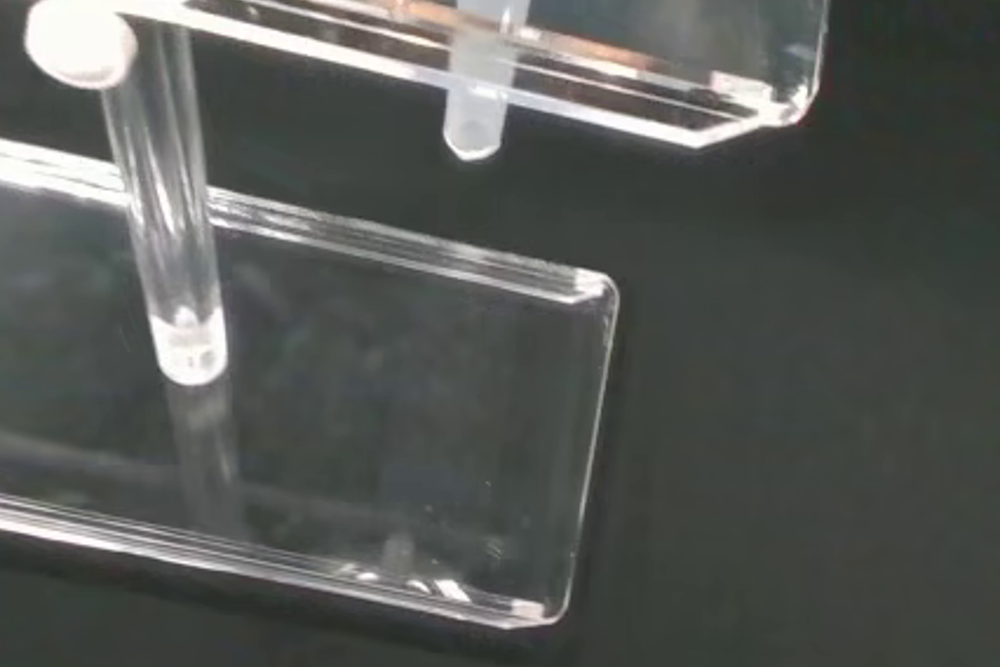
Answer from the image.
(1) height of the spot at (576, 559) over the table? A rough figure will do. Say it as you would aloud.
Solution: Zero centimetres.
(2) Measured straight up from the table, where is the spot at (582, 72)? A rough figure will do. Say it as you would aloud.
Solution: Eighteen centimetres.
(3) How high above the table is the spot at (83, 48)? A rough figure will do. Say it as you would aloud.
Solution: Fifteen centimetres.
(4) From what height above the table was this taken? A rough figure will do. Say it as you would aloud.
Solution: Thirty-two centimetres.
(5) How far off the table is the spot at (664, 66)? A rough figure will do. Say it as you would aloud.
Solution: Eighteen centimetres.
